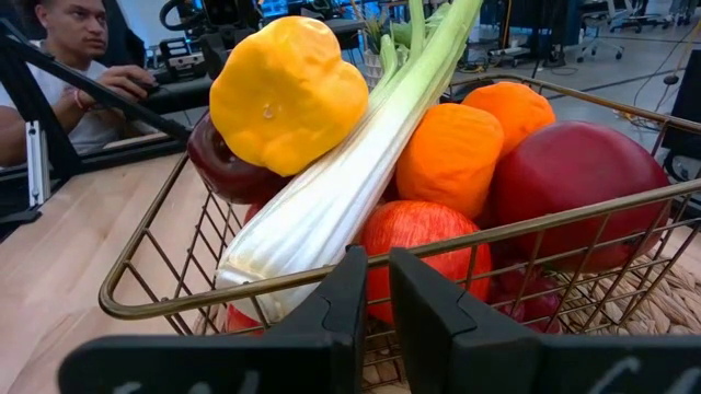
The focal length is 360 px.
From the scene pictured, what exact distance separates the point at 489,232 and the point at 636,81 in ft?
13.617

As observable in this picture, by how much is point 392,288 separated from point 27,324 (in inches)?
15.31

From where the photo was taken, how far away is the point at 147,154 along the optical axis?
0.675m

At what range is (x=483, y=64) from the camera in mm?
4453

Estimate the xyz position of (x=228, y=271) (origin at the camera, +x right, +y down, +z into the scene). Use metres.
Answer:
(-0.048, 0.029, 0.142)

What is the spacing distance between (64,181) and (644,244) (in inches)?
32.09

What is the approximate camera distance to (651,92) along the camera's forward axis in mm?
2867

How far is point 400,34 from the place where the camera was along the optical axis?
315mm

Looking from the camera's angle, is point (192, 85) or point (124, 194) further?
point (192, 85)

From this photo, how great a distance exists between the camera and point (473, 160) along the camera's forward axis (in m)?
0.191

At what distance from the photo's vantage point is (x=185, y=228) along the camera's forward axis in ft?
1.420

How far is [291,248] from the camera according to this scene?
14.4 cm

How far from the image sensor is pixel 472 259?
0.144 metres

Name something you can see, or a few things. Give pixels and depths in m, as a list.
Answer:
- filled basket (570, 213): 0.132 m

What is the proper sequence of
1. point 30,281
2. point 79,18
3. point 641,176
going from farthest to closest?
point 79,18 → point 30,281 → point 641,176

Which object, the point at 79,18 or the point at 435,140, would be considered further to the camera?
the point at 79,18

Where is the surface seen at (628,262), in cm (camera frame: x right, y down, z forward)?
(13.8, 3.1, 17.3)

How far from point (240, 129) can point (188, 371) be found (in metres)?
0.164
